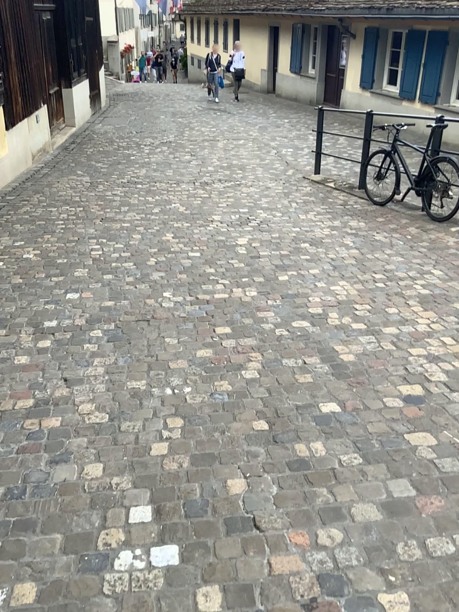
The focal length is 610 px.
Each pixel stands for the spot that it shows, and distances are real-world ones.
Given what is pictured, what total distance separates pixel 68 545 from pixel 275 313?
2.20 m

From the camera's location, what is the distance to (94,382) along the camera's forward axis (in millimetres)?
3061

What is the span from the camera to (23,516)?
82.6 inches

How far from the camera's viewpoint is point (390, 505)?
2128 mm

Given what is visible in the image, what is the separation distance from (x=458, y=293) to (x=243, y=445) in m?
2.32

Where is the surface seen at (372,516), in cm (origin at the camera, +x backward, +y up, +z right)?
(-207, -71, 49)

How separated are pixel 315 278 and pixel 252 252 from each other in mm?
712

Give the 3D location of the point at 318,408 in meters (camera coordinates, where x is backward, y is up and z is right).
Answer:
(-2.79, -0.47, 0.41)

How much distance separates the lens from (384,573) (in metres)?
1.83

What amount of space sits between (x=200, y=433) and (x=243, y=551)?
2.38 ft

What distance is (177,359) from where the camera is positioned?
330 cm

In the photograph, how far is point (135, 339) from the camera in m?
3.55

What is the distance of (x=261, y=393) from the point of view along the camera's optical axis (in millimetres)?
2930

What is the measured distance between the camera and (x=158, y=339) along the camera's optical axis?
355cm

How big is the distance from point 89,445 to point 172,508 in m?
0.56

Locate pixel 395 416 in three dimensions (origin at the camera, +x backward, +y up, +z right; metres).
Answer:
(-2.70, -0.49, 0.73)

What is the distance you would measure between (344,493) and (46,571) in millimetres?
1038

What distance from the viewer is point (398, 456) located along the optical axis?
241cm
